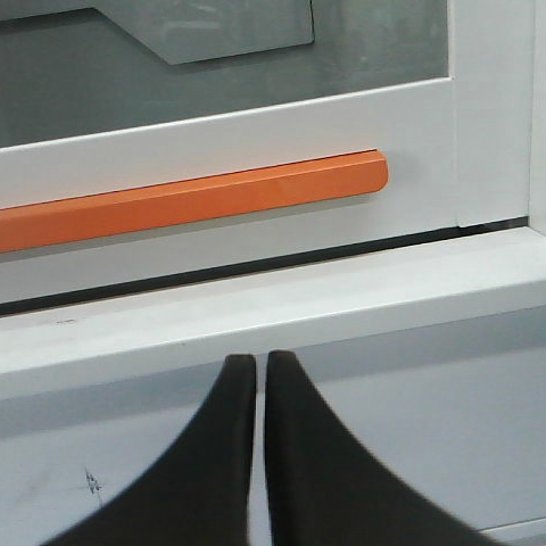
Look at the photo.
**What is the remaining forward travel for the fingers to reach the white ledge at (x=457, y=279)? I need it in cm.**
about 23.4 cm

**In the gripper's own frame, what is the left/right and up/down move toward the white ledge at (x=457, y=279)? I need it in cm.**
13.1 cm right and 7.5 cm down

